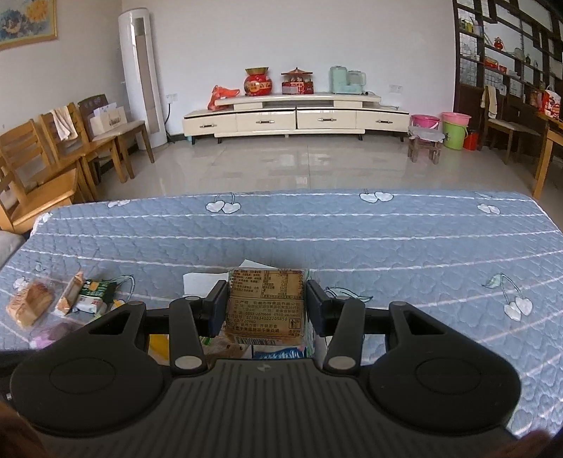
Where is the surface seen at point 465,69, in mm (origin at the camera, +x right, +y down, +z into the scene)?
(1955, -1653, 1852)

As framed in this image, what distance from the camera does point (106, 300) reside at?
27.3 cm

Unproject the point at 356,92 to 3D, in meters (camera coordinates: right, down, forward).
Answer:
(0.700, -1.260, 2.138)

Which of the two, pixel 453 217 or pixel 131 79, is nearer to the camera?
pixel 453 217

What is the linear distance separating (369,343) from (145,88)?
8.865 feet

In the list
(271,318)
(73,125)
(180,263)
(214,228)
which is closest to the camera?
(271,318)

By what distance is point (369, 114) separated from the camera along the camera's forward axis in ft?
7.064

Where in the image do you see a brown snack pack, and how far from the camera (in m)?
(266, 303), 0.122 m

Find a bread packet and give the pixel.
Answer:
(30, 305)

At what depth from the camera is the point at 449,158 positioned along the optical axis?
1926 mm

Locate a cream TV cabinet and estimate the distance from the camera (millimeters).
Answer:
[296,118], 2244 millimeters

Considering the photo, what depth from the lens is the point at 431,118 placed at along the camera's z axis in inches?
81.76

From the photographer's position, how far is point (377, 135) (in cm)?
242.2

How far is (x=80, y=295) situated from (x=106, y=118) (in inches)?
80.54

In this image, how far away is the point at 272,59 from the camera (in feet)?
6.870

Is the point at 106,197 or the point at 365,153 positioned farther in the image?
the point at 365,153

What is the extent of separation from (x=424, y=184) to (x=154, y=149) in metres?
2.481

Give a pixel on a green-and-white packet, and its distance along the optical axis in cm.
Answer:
[93,293], 27.1 cm

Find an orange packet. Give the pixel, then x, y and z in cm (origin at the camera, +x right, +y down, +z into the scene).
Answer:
(70, 294), at (-28.2, 8.9, 26.0)

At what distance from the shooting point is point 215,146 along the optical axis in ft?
7.814

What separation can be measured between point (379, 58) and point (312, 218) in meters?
2.393

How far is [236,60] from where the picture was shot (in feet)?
6.924
